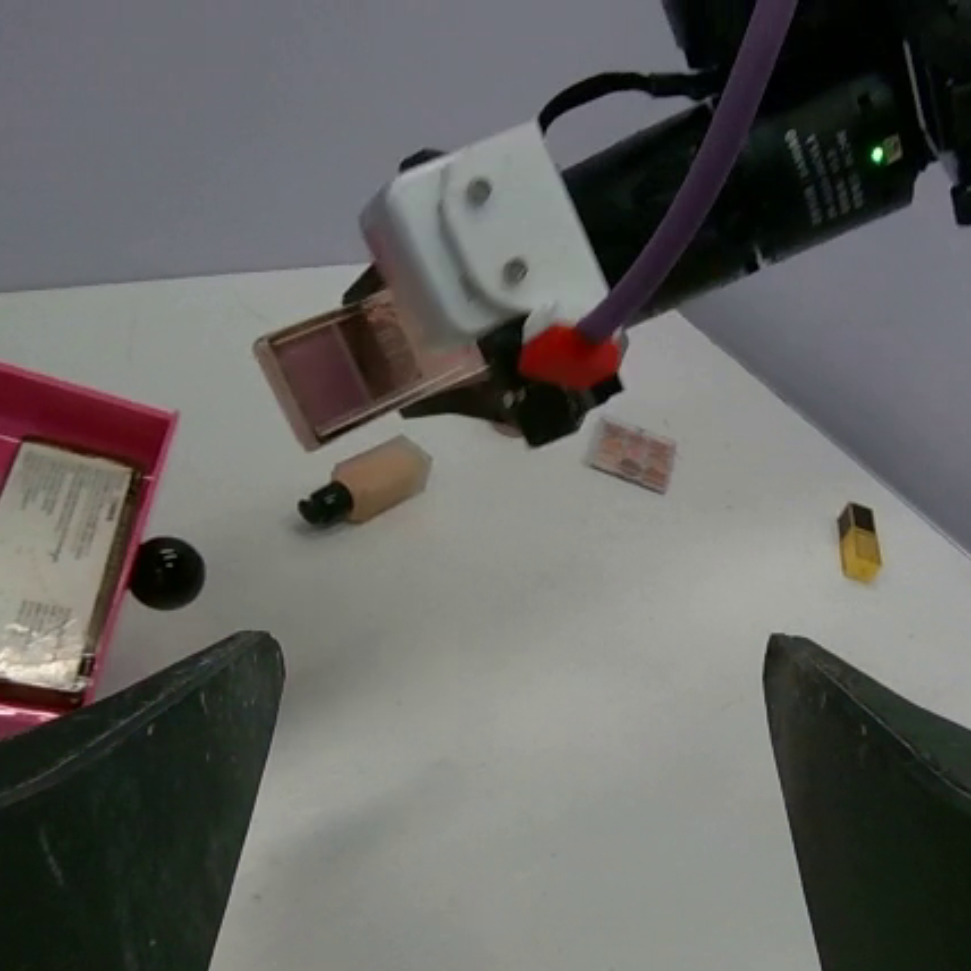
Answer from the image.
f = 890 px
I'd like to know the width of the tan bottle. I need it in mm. about 41 millimeters
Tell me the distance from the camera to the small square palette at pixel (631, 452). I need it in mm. about 748 millimeters
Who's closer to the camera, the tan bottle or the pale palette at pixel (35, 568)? the pale palette
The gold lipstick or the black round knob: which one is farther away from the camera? the gold lipstick
